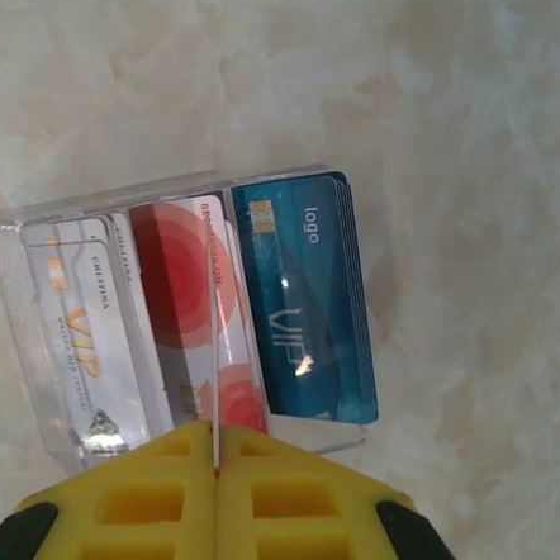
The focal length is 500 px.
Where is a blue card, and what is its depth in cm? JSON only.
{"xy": [305, 307], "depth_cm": 16.8}
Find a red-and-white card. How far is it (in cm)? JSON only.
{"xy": [172, 307], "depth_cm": 16.9}
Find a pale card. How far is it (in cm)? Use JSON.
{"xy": [77, 332], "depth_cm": 17.7}
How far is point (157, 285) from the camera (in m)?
0.168
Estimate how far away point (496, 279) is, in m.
0.262
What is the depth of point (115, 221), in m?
0.157
